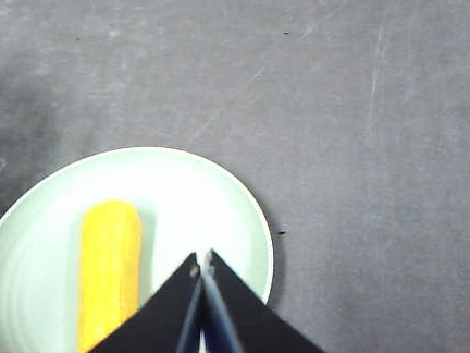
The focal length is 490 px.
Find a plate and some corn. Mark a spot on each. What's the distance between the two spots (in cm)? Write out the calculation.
Plate: at (31, 279), depth ≈ 34.7 cm
Corn: at (111, 275), depth ≈ 30.3 cm
Difference in the image plane ≈ 6.6 cm
Depth difference = 34.7 − 30.3 = 4.4 cm
Distance = √(difference in the image plane² + depth difference²) = √(6.6² + 4.4²) = 7.9 cm
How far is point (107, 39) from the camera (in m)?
0.538
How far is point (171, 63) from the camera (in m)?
0.500
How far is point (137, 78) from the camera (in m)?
0.489
